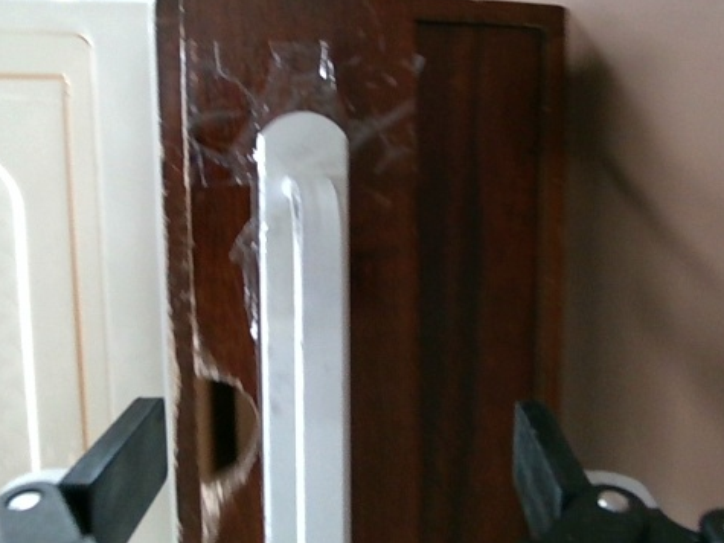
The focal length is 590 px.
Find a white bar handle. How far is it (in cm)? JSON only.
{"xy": [302, 334], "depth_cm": 16.1}
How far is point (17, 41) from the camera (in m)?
0.267
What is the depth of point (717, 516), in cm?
9.9
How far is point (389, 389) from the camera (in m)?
0.208
